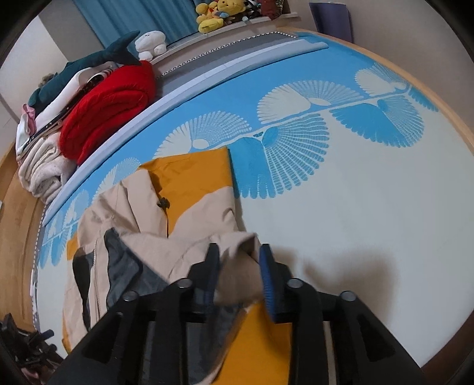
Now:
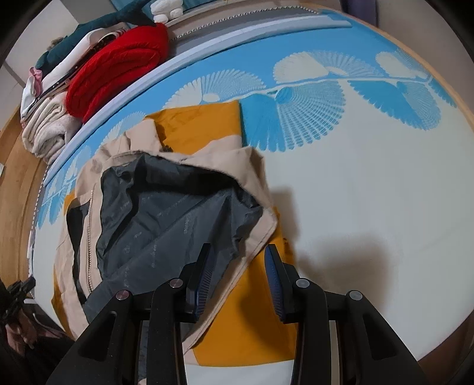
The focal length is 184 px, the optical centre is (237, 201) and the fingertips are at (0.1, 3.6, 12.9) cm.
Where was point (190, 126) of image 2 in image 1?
[183, 178]
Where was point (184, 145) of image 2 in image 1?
[180, 197]
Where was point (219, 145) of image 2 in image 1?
[213, 199]
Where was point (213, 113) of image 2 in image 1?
[205, 163]
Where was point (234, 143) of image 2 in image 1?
[226, 195]
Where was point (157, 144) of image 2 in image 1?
[154, 198]
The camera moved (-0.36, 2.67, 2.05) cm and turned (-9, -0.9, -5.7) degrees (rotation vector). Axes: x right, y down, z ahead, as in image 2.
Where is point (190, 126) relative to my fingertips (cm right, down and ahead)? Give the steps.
Match in image 1: (183, 178)
Lens distortion: too large to triangulate
Estimated depth ≈ 29.6 cm
Right of the camera ≈ -8.4 cm
Down from the camera ≈ -13.0 cm
Offset = (right, down, depth) − fingertips = (-8.4, -13.0, 29.6) − (0.1, 3.6, 12.9) = (-8.5, -16.6, 16.7) cm
Between the fingers? no
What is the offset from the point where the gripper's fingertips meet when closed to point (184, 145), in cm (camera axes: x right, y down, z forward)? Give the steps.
Match in image 1: (180, 197)
Lens distortion: too large to triangulate
Estimated depth ≈ 28.1 cm
Right of the camera ≈ -8.8 cm
Down from the camera ≈ -9.1 cm
Offset = (right, down, depth) − fingertips = (-8.8, -9.1, 28.1) − (0.1, 3.6, 12.9) = (-8.9, -12.7, 15.2) cm
Between the fingers? no
